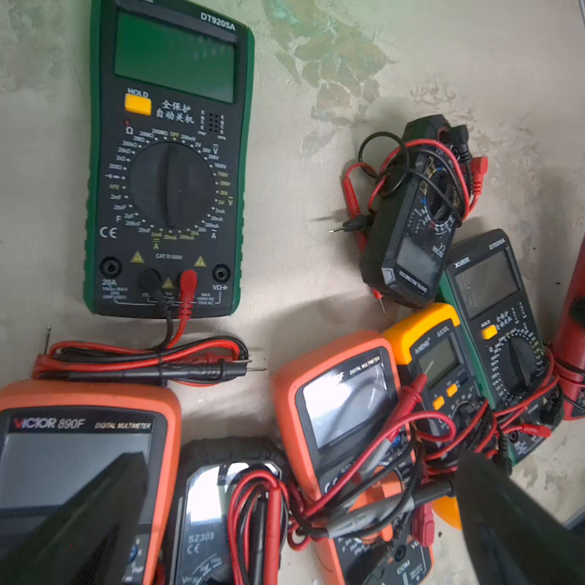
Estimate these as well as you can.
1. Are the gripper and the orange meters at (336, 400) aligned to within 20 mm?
No.
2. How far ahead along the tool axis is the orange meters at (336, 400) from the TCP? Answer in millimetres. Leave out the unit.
76
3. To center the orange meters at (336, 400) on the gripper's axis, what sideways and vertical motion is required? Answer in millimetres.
right: 17, down: 51
